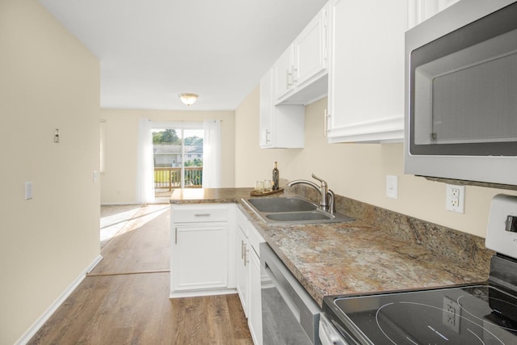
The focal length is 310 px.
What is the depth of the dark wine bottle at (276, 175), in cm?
337.7
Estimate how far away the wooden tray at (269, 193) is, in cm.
292.4
